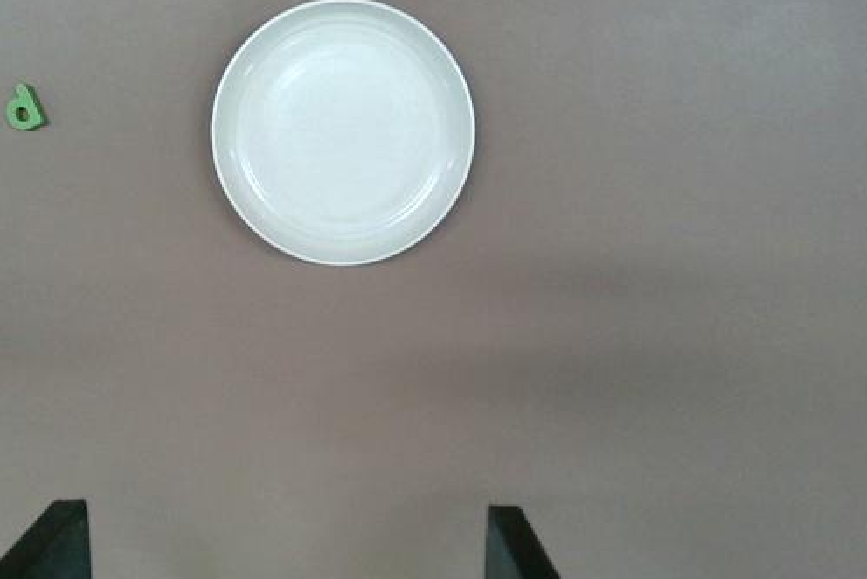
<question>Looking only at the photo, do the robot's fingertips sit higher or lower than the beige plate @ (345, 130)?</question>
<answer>lower</answer>
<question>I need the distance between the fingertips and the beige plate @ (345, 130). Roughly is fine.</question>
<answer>about 40 cm</answer>
